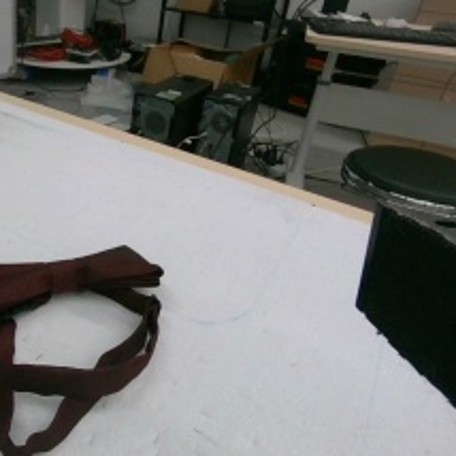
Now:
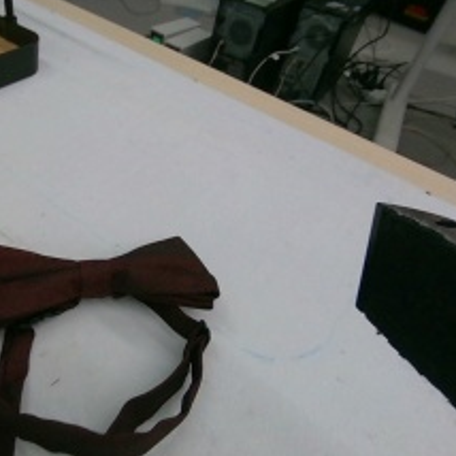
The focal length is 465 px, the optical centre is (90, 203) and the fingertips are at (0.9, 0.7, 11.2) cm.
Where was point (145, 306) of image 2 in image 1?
[104, 297]
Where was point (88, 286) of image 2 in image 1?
[58, 279]
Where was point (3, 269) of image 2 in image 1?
out of view
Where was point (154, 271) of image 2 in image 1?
[109, 264]
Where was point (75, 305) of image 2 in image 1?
[47, 301]
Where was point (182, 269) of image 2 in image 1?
[131, 261]
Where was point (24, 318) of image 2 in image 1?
[7, 308]
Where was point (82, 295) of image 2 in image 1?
[52, 289]
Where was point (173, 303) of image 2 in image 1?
[127, 286]
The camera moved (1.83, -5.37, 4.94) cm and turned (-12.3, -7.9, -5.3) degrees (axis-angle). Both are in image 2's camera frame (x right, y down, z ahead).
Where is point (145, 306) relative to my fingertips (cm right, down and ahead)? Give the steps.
Match in image 1: (104, 297)
Lens distortion: small
Without the rotation = (104, 297) rotated by (12.3, 7.9, 5.3) degrees = (164, 200)
Parallax in y = 200 - 306 = -106 px
Pixels from centre = 200 - 203 = -3 px
Depth = (focal length · move down - pixels from centre · move ahead) / parallax = (465 · (-5.37) - (-3) · 4.94) / (-106) = (-2497.05 - (-14.82)) / (-106) = -2482.23 / (-106) = 23.4 cm
Right of the camera = (x - centre x) · depth / focal length = (145 - 90) · 23.4 / 465 = 2.8 cm
Down from the camera = (y - centre y) · depth / focal length = (306 - 203) · 23.4 / 465 = 5.2 cm
From the fingertips = (right, down, depth) - fingertips = (2.8, 5.2, 23.4) - (0.9, 0.7, 11.2) = (1.9, 4.5, 12.2) cm
Between the fingers? no
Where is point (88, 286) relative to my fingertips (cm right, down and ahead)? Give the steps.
Match in image 1: (58, 279)
Lens distortion: small
Without the rotation = (58, 279) rotated by (12.3, 7.9, 5.3) degrees = (120, 178)
Parallax in y = 178 - 286 = -108 px
Pixels from centre = 178 - 203 = -25 px
Depth = (focal length · move down - pixels from centre · move ahead) / parallax = (465 · (-5.37) - (-25) · 4.94) / (-108) = (-2497.05 - (-123.5)) / (-108) = -2373.55 / (-108) = 22.0 cm
Right of the camera = (x - centre x) · depth / focal length = (88 - 90) · 22.0 / 465 = -0.1 cm
Down from the camera = (y - centre y) · depth / focal length = (286 - 203) · 22.0 / 465 = 3.9 cm
From the fingertips = (right, down, depth) - fingertips = (-0.1, 3.9, 22.0) - (0.9, 0.7, 11.2) = (-1.0, 3.2, 10.8) cm
Between the fingers? no
